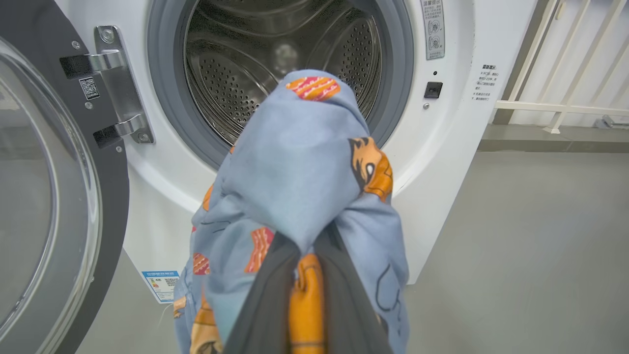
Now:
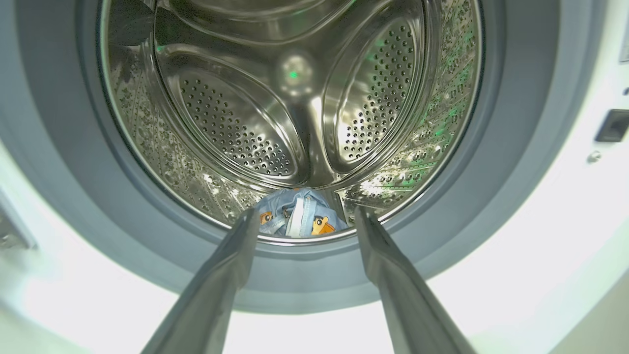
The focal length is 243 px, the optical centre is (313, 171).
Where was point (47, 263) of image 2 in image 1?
[157, 151]
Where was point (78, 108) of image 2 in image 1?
[181, 73]
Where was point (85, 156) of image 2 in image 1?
[183, 96]
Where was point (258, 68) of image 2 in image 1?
[258, 53]
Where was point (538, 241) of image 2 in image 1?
[409, 152]
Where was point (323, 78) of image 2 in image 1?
[304, 61]
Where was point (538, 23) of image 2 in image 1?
[386, 41]
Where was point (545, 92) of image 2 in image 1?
[393, 71]
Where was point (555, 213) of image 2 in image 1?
[415, 135]
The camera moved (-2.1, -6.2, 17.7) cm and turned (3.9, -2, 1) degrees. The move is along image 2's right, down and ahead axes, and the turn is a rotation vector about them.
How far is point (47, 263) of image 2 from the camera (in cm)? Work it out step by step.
In image 1: (157, 151)
Lens distortion: too large to triangulate
Estimated depth ≈ 15.1 cm
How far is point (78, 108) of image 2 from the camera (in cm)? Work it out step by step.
In image 1: (181, 73)
Lens distortion: too large to triangulate
Estimated depth ≈ 13.4 cm
